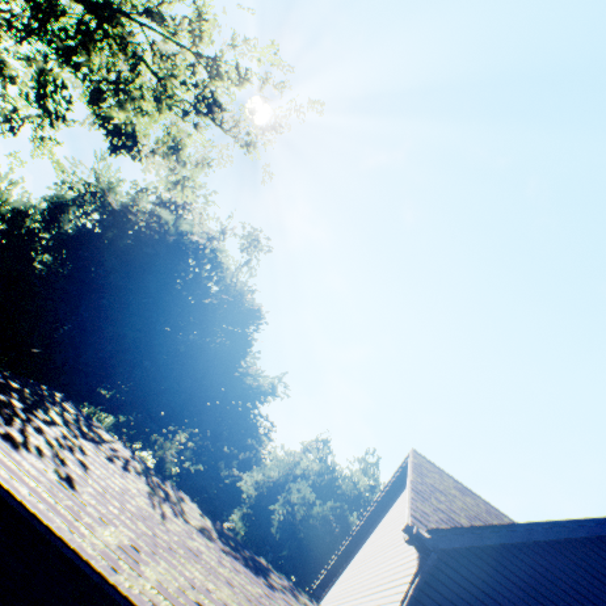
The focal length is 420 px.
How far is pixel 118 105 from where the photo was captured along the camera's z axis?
37.2 feet

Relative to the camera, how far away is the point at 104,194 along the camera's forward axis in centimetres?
3104

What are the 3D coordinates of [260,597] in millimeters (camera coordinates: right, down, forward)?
(-860, 6116, 8315)

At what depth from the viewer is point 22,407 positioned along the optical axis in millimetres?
9728

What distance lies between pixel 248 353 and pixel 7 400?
3020cm

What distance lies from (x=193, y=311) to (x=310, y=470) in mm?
21002

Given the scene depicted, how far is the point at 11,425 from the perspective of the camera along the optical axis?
8.23m

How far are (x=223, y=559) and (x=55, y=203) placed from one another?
26.6m

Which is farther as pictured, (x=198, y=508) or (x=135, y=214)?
(x=135, y=214)

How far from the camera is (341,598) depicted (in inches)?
445

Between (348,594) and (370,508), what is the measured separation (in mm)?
3759

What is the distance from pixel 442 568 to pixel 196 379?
35.7 m

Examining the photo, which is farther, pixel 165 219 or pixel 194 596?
pixel 165 219

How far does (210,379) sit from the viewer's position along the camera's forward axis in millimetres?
36869

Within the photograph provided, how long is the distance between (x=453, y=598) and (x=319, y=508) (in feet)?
106

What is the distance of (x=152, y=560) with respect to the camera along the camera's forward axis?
22.0 feet

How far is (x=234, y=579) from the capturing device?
832 centimetres

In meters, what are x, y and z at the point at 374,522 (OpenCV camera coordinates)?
(2.61, 7.96, 14.31)

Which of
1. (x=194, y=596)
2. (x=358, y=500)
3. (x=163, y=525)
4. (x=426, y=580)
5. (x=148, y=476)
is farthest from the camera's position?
(x=358, y=500)

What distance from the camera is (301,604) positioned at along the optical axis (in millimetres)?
9700

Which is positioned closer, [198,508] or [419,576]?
[419,576]

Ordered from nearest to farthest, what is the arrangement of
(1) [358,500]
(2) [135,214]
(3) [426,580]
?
(3) [426,580] < (2) [135,214] < (1) [358,500]

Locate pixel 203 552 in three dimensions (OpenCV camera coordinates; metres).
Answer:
(-2.04, 5.25, 8.60)
